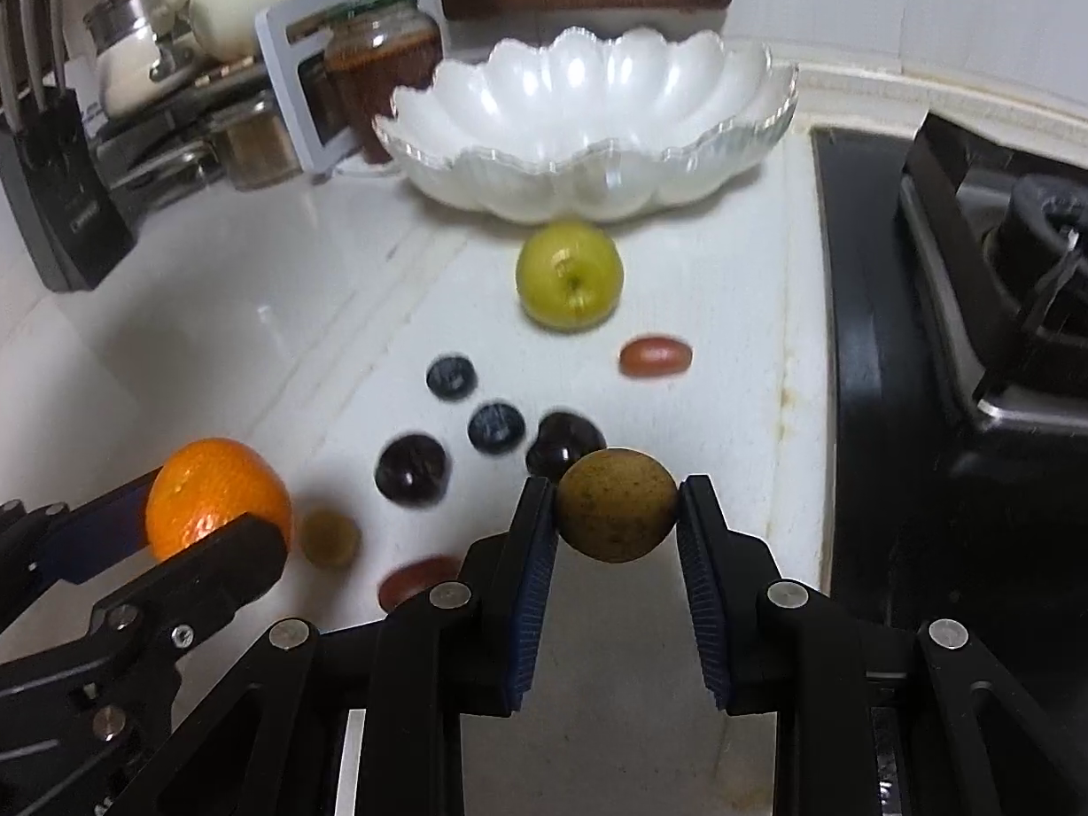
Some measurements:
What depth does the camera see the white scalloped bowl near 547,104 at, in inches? about 16.9 in
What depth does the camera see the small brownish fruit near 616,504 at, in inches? about 4.3 in
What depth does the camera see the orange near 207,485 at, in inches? about 4.0 in
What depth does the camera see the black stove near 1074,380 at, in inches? about 6.2 in
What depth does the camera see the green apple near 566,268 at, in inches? about 8.9 in
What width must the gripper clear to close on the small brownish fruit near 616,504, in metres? about 0.026 m
